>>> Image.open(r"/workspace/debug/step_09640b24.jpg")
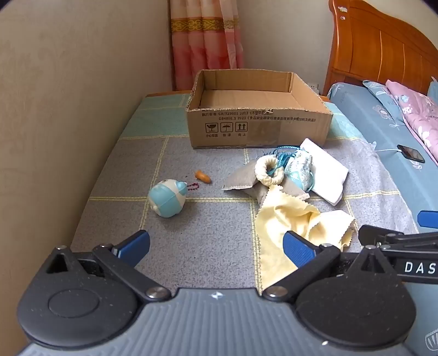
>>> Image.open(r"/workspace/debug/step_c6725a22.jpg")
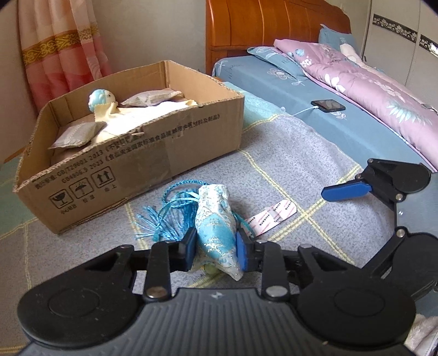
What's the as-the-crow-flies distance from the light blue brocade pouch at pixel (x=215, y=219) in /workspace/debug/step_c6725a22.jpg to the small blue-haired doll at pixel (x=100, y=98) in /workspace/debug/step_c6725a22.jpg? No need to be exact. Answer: 28 centimetres
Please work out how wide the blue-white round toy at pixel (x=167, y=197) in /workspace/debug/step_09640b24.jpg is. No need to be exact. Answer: 4 centimetres
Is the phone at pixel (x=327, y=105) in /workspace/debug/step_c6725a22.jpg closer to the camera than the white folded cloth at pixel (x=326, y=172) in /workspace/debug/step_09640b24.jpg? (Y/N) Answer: N
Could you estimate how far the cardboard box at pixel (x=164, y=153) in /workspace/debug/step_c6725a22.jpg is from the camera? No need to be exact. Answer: 19 centimetres
